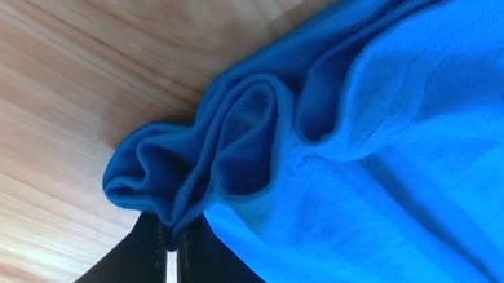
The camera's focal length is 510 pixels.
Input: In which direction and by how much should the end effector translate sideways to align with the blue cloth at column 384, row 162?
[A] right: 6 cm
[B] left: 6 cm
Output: A
